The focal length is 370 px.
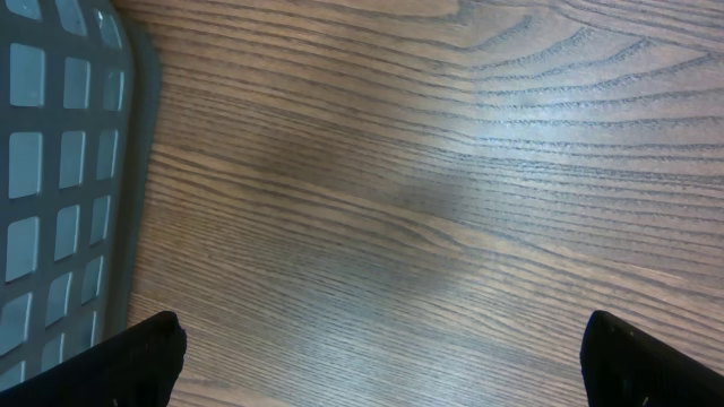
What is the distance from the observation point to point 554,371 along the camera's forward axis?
233mm

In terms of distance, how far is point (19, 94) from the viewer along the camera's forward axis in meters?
0.135

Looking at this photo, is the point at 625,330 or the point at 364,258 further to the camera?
the point at 364,258

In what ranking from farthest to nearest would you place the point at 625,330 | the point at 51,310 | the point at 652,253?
the point at 652,253, the point at 51,310, the point at 625,330

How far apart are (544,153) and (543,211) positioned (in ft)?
0.113

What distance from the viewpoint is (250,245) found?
0.808 feet

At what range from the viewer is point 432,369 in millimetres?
244

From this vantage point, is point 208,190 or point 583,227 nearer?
point 583,227

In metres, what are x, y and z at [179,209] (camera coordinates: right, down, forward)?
(-0.125, 0.003, 0.249)

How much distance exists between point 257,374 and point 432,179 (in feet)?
0.614

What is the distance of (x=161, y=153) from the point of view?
24.3 cm

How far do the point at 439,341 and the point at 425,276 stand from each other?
0.151 ft

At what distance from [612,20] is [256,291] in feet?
0.872

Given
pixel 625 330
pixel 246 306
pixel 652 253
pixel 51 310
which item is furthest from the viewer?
pixel 246 306

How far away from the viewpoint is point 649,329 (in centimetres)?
22.0

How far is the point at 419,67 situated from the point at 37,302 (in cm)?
22.4

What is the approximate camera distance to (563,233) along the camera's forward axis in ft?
0.710

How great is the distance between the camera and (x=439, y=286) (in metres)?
0.233

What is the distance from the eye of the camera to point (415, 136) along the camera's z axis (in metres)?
0.218

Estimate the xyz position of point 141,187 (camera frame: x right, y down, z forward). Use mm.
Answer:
(-150, -12, 247)

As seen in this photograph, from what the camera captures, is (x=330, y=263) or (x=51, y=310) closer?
(x=51, y=310)

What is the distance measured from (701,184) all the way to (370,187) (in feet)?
0.608

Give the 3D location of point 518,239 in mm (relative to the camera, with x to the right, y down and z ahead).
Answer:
(94, 21, 221)
